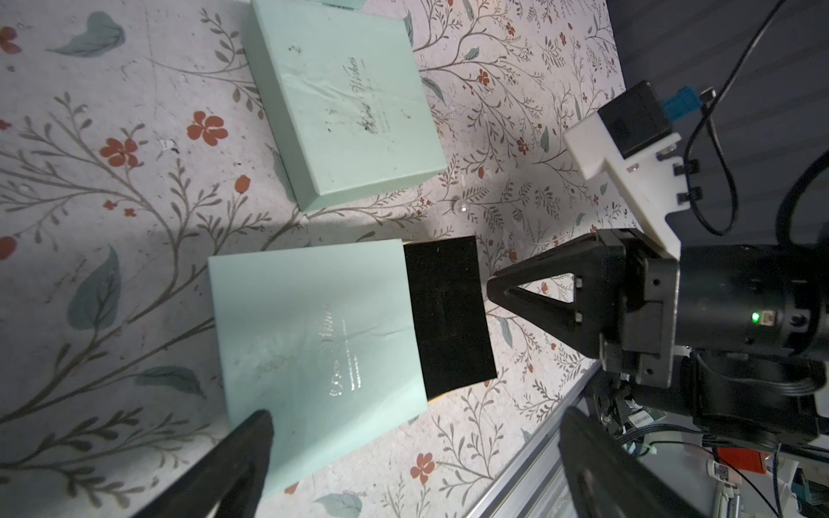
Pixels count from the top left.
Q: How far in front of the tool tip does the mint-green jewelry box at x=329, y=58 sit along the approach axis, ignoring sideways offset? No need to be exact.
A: 12cm.
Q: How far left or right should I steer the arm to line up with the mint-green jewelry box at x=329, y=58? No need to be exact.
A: 4cm left.
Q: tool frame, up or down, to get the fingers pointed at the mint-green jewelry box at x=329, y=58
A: Up.
